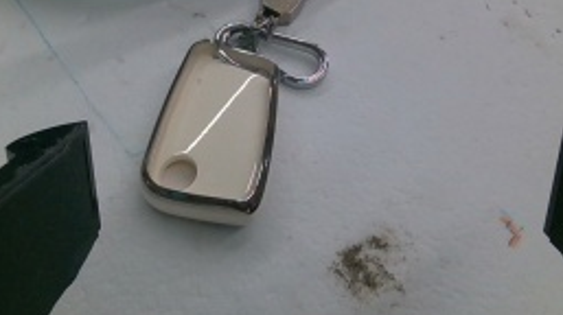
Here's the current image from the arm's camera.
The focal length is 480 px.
1. From the camera, how far is the translucent key fob at [207, 156]? In centimetres, please. Just the number.
15.3
2. Verify: width of the translucent key fob at [207, 156] > 7cm? Answer yes or no.
No
